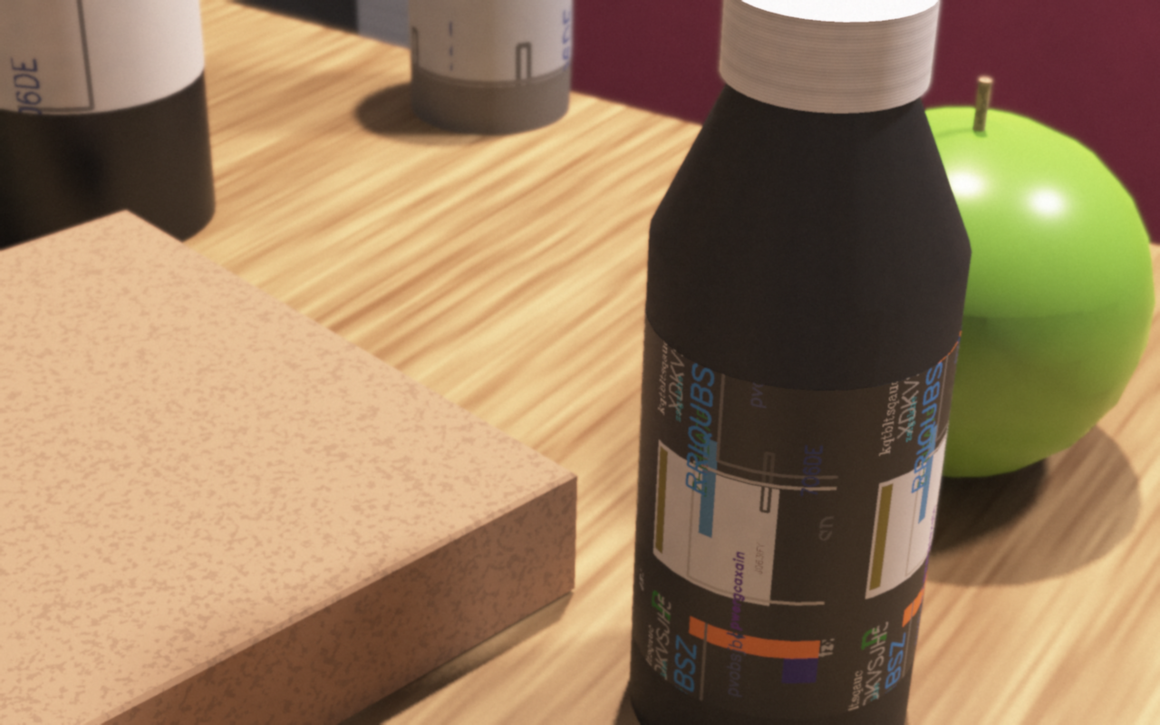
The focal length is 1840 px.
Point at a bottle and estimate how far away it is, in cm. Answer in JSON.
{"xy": [797, 376], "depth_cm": 26.0}
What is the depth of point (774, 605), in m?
0.281
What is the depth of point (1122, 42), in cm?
81.9
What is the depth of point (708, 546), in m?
0.280
